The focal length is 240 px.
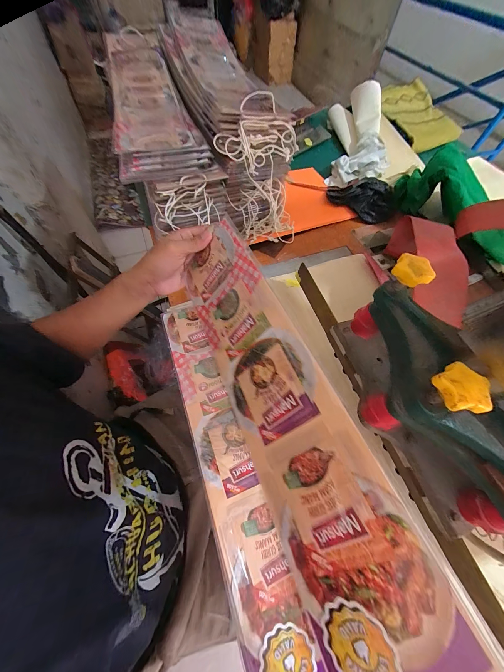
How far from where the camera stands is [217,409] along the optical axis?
362 mm

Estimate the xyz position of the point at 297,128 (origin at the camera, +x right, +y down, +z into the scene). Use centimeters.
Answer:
(16.1, -73.3, 85.0)

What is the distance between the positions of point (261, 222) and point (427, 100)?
0.983m

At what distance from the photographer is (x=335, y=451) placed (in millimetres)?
212

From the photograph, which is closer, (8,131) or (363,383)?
(363,383)

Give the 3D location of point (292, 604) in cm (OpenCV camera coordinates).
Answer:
(4.4, 29.4, 26.3)

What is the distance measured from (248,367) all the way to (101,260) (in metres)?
1.253

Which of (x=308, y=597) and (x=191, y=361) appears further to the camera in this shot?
(x=191, y=361)

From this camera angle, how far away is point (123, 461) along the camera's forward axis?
0.335m

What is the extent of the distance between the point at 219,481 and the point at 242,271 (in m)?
0.280

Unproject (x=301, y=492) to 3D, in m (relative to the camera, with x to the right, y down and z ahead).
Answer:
(0.046, 0.146, 0.224)

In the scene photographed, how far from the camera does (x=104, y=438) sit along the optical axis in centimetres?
31.5

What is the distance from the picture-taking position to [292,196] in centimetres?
64.1

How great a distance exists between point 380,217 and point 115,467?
78.4 centimetres

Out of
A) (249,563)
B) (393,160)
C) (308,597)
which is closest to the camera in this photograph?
(308,597)

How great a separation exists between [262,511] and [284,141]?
580mm

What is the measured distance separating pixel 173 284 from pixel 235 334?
157 millimetres

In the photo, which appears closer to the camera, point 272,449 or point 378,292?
point 272,449

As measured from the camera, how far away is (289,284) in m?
0.531

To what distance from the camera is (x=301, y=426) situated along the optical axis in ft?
0.777

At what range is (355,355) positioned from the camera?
0.339m

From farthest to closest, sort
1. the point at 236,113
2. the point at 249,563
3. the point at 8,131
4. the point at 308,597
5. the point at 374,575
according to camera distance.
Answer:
the point at 8,131 → the point at 236,113 → the point at 249,563 → the point at 308,597 → the point at 374,575

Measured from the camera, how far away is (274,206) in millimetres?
503
